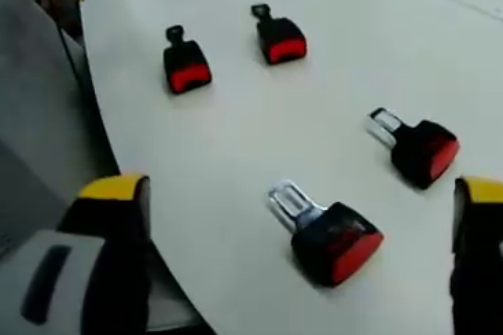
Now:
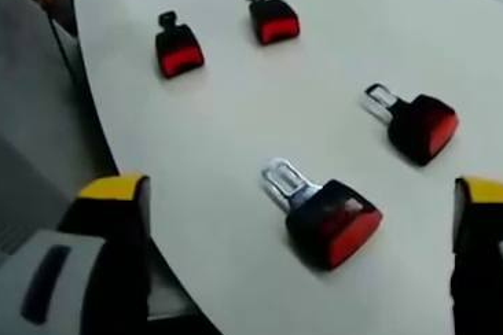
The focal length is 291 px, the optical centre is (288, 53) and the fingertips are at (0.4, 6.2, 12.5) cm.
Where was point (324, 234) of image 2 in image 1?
[328, 253]
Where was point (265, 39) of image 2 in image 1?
[273, 59]
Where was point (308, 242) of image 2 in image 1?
[313, 260]
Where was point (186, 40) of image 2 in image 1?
[194, 57]
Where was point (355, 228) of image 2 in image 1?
[358, 248]
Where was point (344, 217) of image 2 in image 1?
[348, 237]
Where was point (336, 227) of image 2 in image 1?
[340, 246]
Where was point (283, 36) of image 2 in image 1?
[291, 56]
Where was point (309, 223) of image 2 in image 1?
[315, 242]
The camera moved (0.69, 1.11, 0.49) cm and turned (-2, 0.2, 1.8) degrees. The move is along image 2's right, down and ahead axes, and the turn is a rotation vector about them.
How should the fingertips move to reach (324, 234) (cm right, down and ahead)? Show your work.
Match in image 1: (328, 253)
Lens distortion: too large to triangulate
Depth ≈ 14.7 cm
Right of the camera ≈ 2.1 cm
Down from the camera ≈ 10.7 cm
From the fingertips = (right, down, depth) - fingertips = (2.1, 10.7, 14.7) - (0.4, 6.2, 12.5) = (1.7, 4.5, 2.2) cm
Would closing now pinch that exact spot? no
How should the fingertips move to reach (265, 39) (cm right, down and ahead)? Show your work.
Match in image 1: (273, 59)
Lens distortion: small
Corrected for the turn = (273, 59) rotated by (2, -0.2, -1.8) degrees = (272, 49)
Shift in y = 49 - 39 = 10 px
Pixels from centre = 49 - 53 = -4 px
Depth = (focal length * move down - pixels from centre * move ahead) / shift = (291 * 1.11 - (-4) * 0.49) / 10 = (323.01 - (-1.96)) / 10 = 324.97 / 10 = 32.5 cm
Right of the camera = (x - centre x) * depth / focal length = (265 - 288) * 32.5 / 291 = -2.6 cm
Down from the camera = (y - centre y) * depth / focal length = (39 - 53) * 32.5 / 291 = -1.6 cm
From the fingertips = (right, down, depth) - fingertips = (-2.6, -1.6, 32.5) - (0.4, 6.2, 12.5) = (-3.0, -7.8, 20.0) cm
Would closing now pinch that exact spot? no
